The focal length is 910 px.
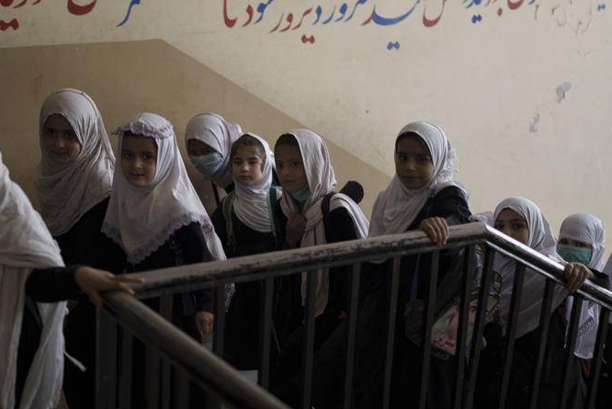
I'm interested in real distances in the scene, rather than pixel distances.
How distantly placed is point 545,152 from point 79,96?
3.64 meters

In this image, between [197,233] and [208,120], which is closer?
[197,233]

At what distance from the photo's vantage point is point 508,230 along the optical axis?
3.50 meters

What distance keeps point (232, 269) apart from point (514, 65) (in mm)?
4323

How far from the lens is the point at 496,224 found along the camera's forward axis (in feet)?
11.6

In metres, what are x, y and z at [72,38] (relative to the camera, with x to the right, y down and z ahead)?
(-1.05, -0.75, 4.13)

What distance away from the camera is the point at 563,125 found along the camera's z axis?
6125 millimetres

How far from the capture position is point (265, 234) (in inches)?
142

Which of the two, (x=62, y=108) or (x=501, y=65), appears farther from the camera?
(x=501, y=65)

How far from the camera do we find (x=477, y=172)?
18.6ft

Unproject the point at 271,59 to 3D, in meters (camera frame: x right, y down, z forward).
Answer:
(-0.18, -0.75, 4.74)

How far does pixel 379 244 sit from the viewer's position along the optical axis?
2.06m

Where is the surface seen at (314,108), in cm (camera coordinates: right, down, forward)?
(5, -52, 495)

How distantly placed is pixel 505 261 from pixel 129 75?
2.02m

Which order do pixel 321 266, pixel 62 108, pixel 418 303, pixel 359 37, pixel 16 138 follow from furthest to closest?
pixel 359 37, pixel 16 138, pixel 62 108, pixel 418 303, pixel 321 266

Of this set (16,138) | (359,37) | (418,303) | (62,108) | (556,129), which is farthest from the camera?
(556,129)

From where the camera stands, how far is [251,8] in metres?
4.63

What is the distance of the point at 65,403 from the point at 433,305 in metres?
1.88

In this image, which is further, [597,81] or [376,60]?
[597,81]

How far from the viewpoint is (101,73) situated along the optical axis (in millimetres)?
4212

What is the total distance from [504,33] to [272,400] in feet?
15.7

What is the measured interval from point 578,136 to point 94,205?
13.4 ft

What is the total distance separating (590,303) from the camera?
322 centimetres
